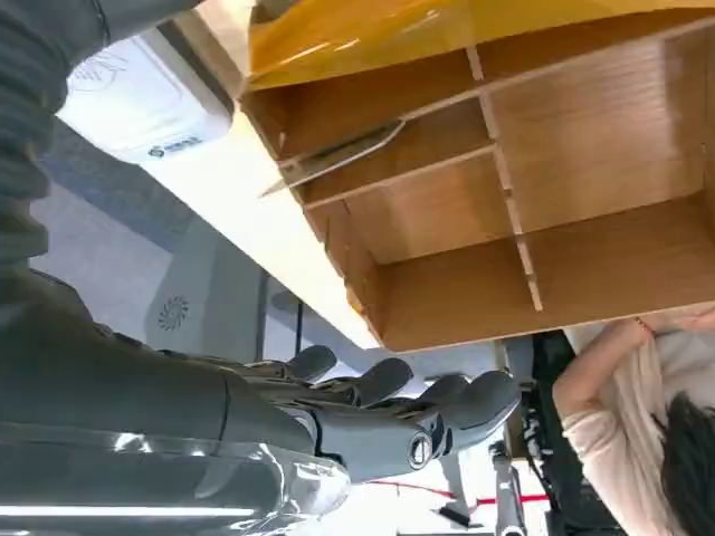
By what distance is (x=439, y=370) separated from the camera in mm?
3581

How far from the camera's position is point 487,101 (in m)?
0.196

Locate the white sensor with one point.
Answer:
(135, 95)

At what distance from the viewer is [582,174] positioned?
0.262 m

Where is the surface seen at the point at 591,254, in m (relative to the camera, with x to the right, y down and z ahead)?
(0.134, -0.008, 0.271)

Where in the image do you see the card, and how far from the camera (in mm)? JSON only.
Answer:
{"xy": [337, 156], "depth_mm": 216}

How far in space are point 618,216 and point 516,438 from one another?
2.137 m

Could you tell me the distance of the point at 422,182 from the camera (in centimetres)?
27.6

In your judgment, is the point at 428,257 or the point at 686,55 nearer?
the point at 686,55

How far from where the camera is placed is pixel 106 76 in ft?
0.809

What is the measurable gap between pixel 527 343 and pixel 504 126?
0.760 meters

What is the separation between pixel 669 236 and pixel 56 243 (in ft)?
7.031

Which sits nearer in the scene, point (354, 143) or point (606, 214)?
point (354, 143)

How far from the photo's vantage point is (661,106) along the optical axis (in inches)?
9.12

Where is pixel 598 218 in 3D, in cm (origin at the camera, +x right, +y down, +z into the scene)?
(14.2, -2.9, 28.0)

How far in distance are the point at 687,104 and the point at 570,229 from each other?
85 millimetres

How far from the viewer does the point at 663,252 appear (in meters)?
0.256

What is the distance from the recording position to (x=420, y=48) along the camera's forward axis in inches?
7.33
